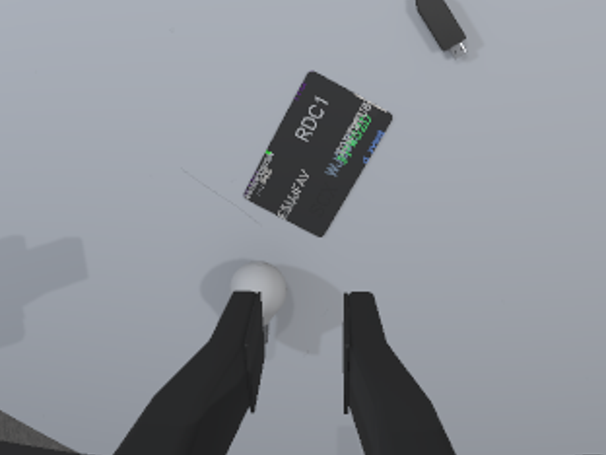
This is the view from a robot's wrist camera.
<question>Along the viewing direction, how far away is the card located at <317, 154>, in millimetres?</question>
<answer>The depth is 327 millimetres.</answer>
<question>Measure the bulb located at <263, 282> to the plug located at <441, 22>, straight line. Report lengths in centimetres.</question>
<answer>approx 17.5 centimetres</answer>
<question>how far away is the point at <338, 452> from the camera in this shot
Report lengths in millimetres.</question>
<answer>Somewhere near 415 millimetres.</answer>
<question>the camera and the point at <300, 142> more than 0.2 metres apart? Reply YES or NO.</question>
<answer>YES</answer>
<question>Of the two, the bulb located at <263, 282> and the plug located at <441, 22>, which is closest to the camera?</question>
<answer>The plug is nearer.</answer>
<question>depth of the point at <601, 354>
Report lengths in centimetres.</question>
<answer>Estimated at 36.4 centimetres.</answer>
